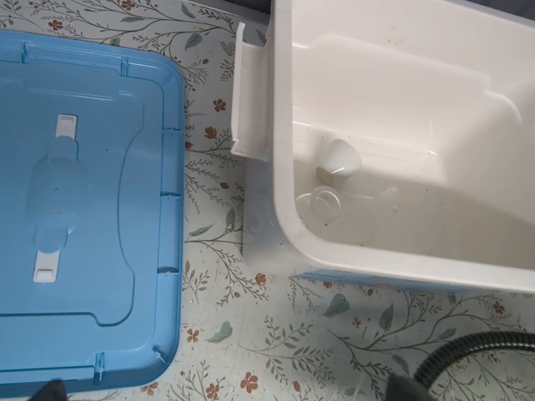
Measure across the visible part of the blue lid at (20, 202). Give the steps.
Physical size ~ 34.2 cm
Edges: (12, 397), (28, 33)
Apparent size = sqrt((28 - 12)**2 + (397 - 33)**2) = 364 px
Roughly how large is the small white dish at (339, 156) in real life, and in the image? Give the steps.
Physical size ~ 4.1 cm
Edges: (328, 144), (345, 178)
Apparent size = sqrt((345 - 328)**2 + (178 - 144)**2) = 38 px
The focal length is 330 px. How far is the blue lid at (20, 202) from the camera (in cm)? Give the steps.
Distance from the camera = focal length * physical size / apparent size = 330 * 34.2 / 364 = 31.0 cm
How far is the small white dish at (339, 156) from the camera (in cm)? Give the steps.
Distance from the camera = focal length * physical size / apparent size = 330 * 4.1 / 38 = 35.6 cm
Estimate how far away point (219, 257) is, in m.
0.34
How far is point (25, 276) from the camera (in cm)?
29.3
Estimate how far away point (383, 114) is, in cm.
40.1
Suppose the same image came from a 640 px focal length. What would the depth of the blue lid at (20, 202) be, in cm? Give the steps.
Distance from the camera = focal length * physical size / apparent size = 640 * 34.2 / 364 = 60.1 cm
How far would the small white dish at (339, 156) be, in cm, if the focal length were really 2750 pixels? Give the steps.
Distance from the camera = focal length * physical size / apparent size = 2750 * 4.1 / 38 = 296.7 cm
